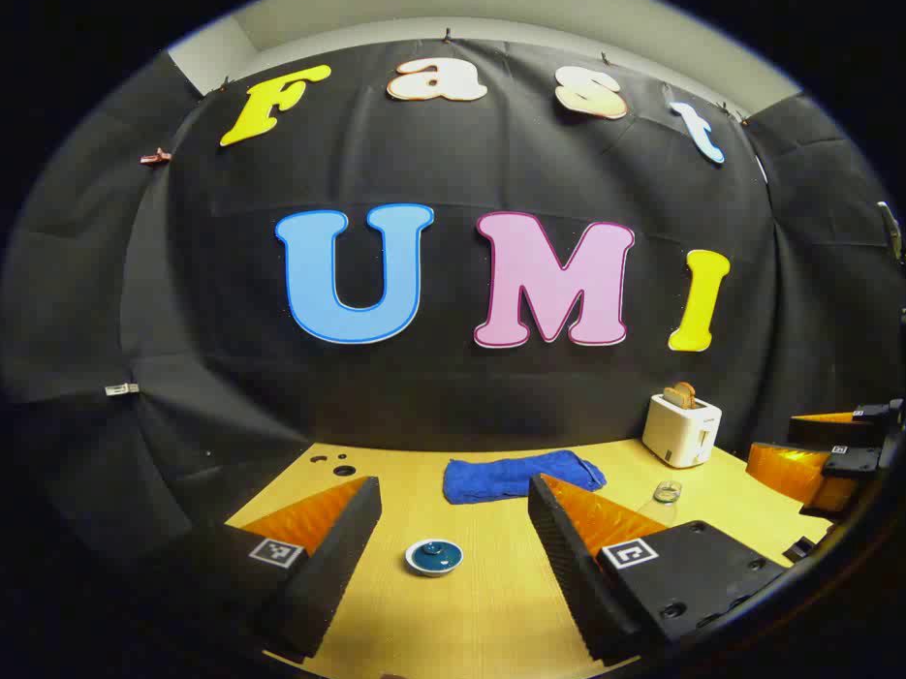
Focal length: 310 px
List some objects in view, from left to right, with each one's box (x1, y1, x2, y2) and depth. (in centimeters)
1. blue letter U: [275, 203, 433, 344], 56.8 cm
2. blue towel: [444, 450, 606, 504], 59.2 cm
3. pink letter M: [474, 212, 635, 348], 58.7 cm
4. white toaster: [641, 394, 722, 468], 52.1 cm
5. yellow letter I: [669, 250, 730, 352], 53.0 cm

